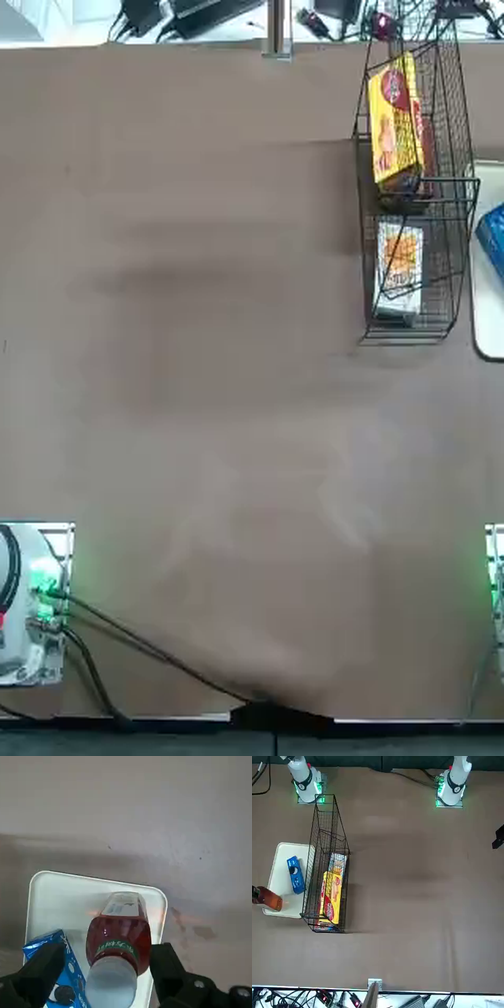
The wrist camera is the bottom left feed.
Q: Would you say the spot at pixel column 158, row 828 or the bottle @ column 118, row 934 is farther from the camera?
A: the spot at pixel column 158, row 828
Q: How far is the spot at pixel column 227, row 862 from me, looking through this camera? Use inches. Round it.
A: 15 in
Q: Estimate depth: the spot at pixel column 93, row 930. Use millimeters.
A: 216 mm
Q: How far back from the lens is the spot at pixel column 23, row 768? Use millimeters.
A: 373 mm
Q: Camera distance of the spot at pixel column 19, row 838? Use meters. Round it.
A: 0.39 m
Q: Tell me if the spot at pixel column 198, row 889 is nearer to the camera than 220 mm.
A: nope
